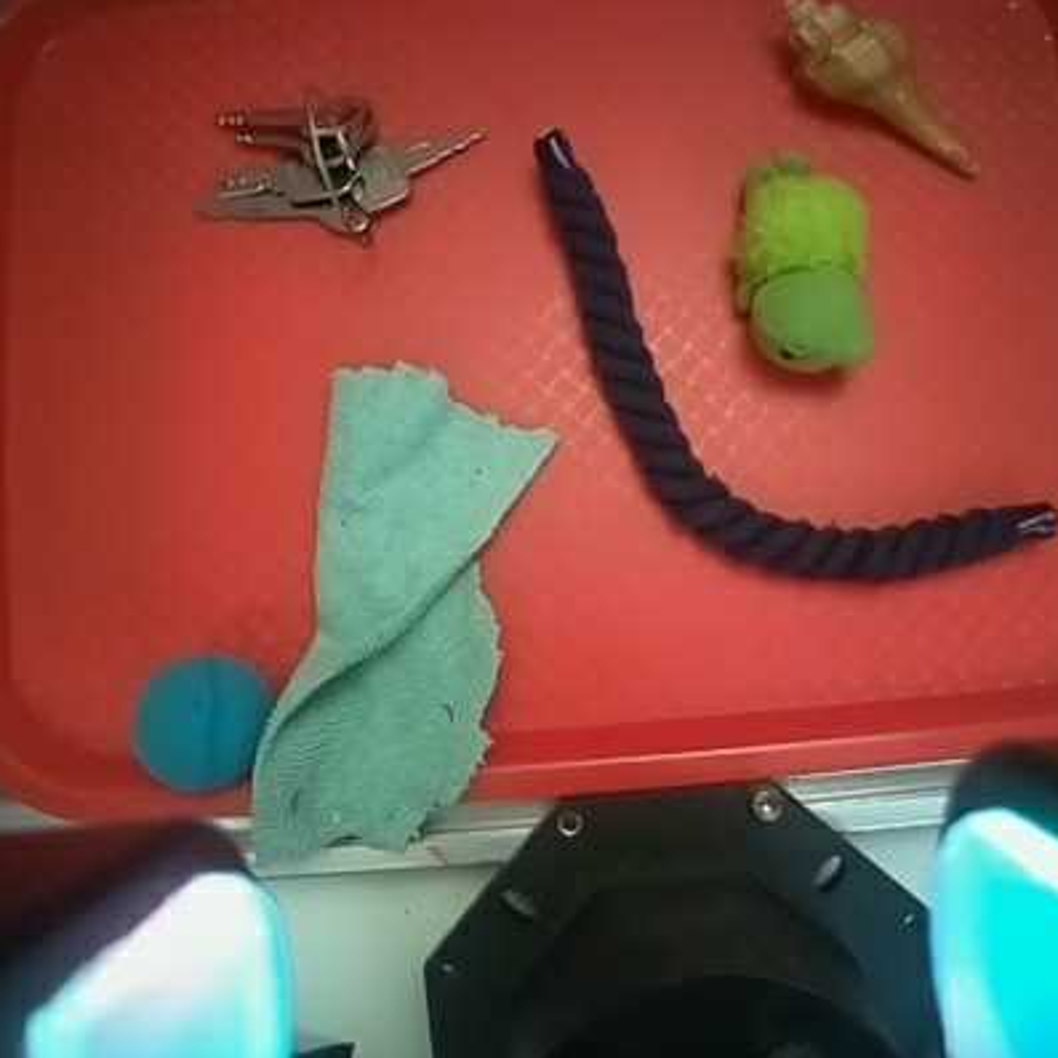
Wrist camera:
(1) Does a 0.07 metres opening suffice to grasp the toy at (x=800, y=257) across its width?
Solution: yes
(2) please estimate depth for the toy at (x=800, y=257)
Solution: about 0.259 metres
